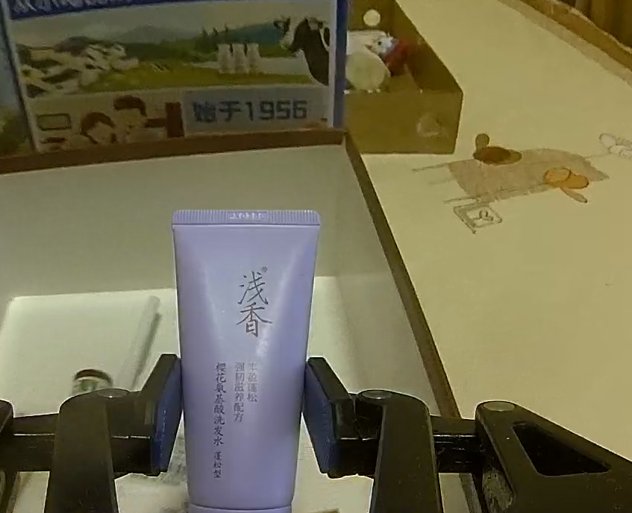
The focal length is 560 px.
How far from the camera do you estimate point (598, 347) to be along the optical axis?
35.4cm

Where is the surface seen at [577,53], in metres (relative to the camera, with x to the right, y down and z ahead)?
(0.424, -0.313, 0.774)

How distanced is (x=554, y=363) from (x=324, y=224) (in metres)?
0.181

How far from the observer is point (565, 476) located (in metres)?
0.068

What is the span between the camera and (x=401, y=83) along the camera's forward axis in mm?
620

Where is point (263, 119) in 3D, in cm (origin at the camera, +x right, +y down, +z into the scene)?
(-3.4, -9.1, 36.1)

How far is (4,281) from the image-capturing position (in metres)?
0.350

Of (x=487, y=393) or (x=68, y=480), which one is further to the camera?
(x=487, y=393)

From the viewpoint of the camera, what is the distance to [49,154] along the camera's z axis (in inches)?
11.77

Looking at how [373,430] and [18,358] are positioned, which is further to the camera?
[18,358]

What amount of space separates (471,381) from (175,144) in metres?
0.231

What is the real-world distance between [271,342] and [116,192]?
22.6 centimetres

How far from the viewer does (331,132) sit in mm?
323

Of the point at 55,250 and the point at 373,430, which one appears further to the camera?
the point at 55,250

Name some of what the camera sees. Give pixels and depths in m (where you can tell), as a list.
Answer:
- small brown cardboard tray [407,92]
- upright purple tube [244,341]: 0.135 m

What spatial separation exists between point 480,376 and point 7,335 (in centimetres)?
31.6

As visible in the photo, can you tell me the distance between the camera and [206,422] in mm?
127

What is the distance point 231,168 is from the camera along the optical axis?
327mm
